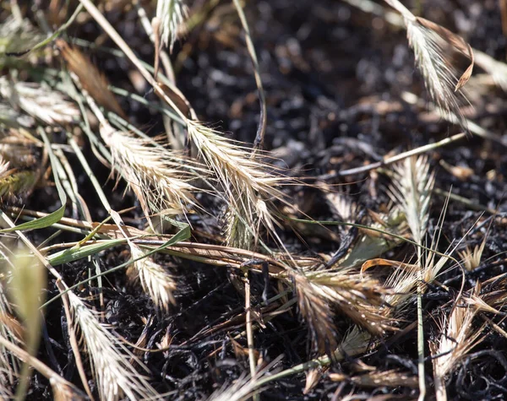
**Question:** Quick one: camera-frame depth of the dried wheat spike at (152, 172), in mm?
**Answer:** 324 millimetres

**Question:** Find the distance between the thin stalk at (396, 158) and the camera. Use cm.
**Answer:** 37.9 centimetres

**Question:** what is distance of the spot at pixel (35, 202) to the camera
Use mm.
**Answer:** 384 millimetres

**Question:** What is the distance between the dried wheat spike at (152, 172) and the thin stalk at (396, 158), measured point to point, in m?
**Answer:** 0.137 metres

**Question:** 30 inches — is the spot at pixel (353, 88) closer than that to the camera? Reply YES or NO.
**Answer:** YES

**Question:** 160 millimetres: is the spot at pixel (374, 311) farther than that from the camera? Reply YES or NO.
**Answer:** YES

